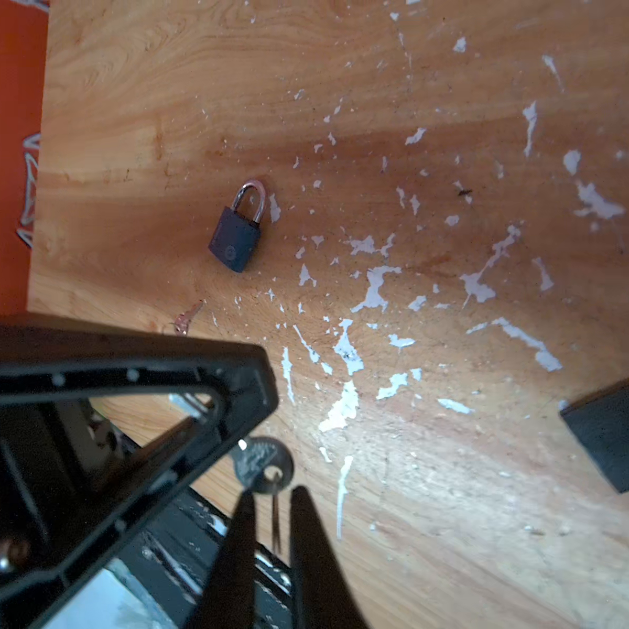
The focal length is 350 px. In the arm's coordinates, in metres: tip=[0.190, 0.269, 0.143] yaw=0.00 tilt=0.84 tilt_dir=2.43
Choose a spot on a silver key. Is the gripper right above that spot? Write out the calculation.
Silver key: at (266, 463)
Spot straight below the gripper: (422, 408)
Gap right in the picture: about 0.001 m
Gap up in the picture: about 0.012 m (measured in the arm's xy plane; from this camera angle, the point appears below the landing spot)
Picture right, in the arm's axes = (cos(yaw), sin(yaw)) = (cos(0.00), sin(0.00)) = (1.000, 0.000)
Picture up, in the arm's axes = (-sin(yaw), cos(yaw)) = (0.000, 1.000)
Move = gap right * picture right + gap up * picture up = 0.001 * (1.000, 0.000) + 0.012 * (0.000, 1.000) = (0.001, 0.012) m
New position = tip + move = (0.190, 0.269) + (0.001, 0.012) = (0.191, 0.281) m
Length of the move = sqrt(0.001^2 + 0.012^2) = 0.012 m
Lined up (within 0.02 m)? 0.012 < 0.02, so yes
